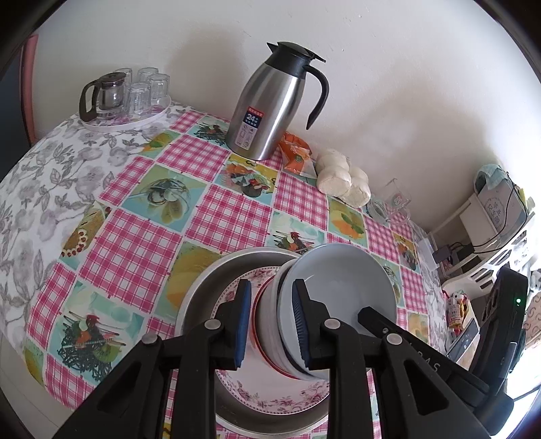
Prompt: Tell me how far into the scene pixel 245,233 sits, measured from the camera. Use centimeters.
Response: 33.7 centimeters

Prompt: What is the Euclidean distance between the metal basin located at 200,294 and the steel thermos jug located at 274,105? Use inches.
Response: 14.2 inches

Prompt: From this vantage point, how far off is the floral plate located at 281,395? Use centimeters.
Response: 18.1 centimeters

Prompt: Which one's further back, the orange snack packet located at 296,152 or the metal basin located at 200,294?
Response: The orange snack packet

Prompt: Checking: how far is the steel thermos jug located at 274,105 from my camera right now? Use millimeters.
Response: 354 millimeters

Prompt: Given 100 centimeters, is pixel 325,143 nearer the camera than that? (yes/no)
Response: Yes

